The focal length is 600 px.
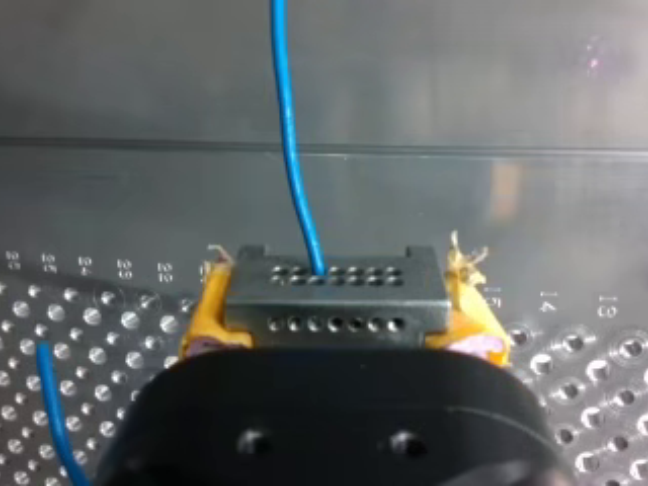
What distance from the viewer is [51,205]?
0.902 ft

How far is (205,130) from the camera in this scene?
0.244 m

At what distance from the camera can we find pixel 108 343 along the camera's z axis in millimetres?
288

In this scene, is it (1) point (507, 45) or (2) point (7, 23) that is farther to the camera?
(2) point (7, 23)

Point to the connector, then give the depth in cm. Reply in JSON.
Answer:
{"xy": [333, 294], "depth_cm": 11.9}

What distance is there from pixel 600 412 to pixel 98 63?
0.790 ft

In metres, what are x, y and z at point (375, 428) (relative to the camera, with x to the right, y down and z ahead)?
(0.006, 0.023, 0.075)

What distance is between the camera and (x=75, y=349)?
29.5 centimetres

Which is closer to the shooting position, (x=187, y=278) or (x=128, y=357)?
(x=187, y=278)

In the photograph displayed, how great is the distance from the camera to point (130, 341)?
0.284 meters

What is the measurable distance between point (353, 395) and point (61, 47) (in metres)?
0.228

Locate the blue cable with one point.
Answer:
[292, 142]

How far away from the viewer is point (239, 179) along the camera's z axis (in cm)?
24.6

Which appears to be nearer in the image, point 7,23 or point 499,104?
point 499,104

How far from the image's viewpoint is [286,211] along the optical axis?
244 mm

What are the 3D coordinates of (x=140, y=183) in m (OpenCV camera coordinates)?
(-0.078, -0.025, 0.259)

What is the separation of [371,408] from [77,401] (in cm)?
26.6

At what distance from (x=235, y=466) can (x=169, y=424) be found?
0.037 feet

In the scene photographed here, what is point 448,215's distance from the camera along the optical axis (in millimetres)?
226
